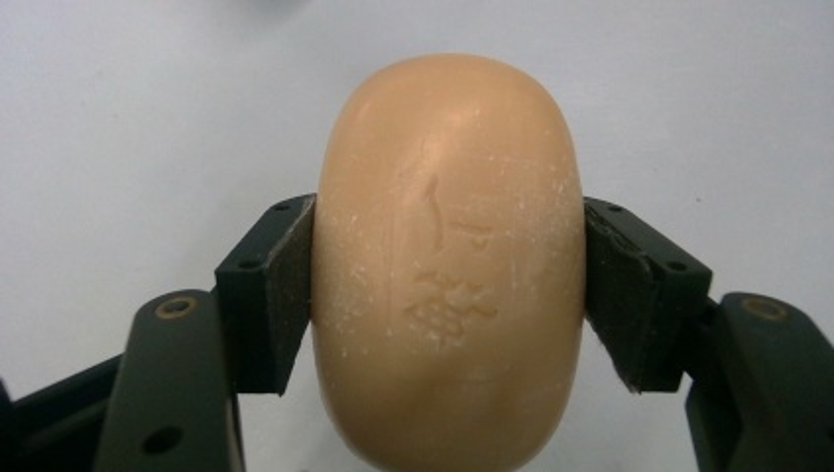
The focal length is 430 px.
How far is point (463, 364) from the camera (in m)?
0.081
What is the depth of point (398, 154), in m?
0.086
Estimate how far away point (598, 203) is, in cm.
10.3
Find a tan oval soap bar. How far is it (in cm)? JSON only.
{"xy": [449, 233], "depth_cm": 8.2}
